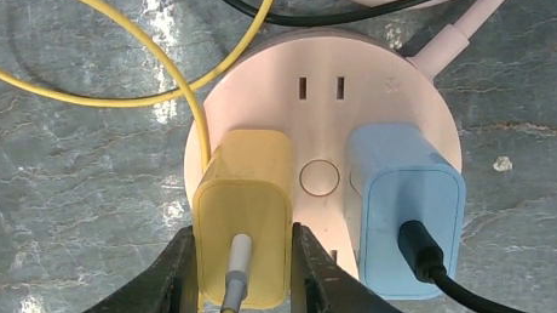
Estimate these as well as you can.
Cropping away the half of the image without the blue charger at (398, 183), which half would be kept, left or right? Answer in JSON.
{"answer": "right"}
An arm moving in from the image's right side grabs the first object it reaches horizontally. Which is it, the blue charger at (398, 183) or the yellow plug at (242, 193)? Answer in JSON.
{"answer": "the blue charger"}
